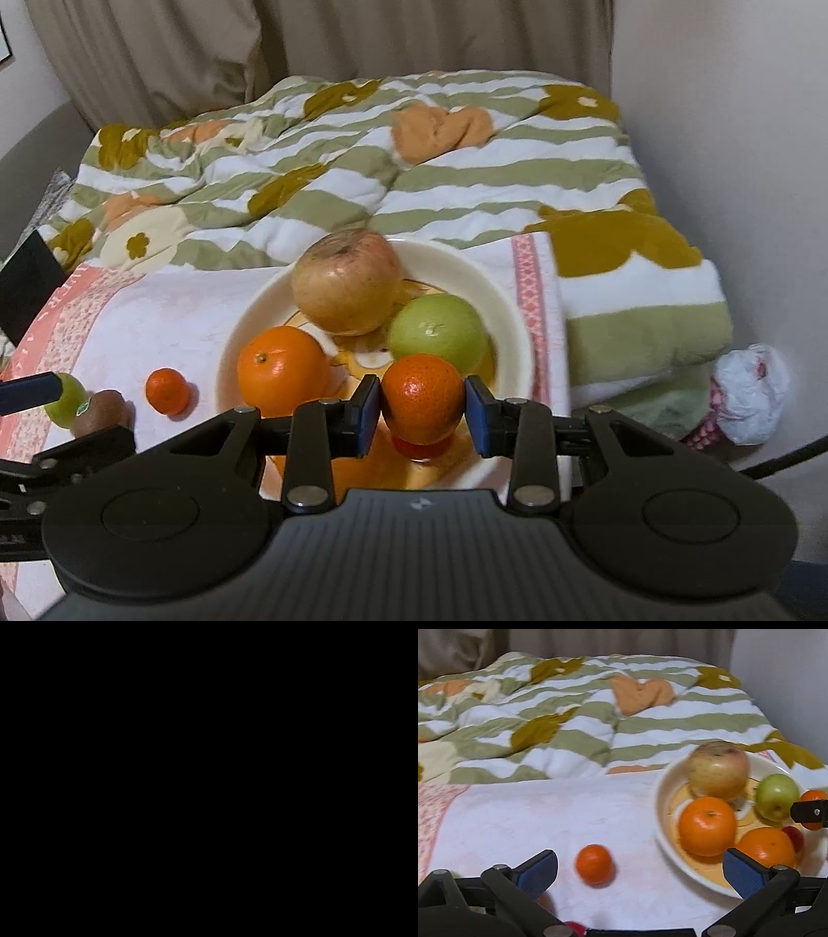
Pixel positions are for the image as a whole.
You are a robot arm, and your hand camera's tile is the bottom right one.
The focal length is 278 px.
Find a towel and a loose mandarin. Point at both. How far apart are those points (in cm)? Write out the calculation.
Towel: at (510, 813), depth ~ 30.2 cm
Loose mandarin: at (595, 864), depth ~ 23.4 cm
Offset in the image plane ~ 11.9 cm
Depth offset = 30.2 - 23.4 = 6.8 cm
Distance = sqrt(offset in the image plane**2 + depth offset**2) = sqrt(11.9**2 + 6.8**2) = 13.7 cm
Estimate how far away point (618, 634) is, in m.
1.213
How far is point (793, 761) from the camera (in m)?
0.521
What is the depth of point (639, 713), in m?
0.828
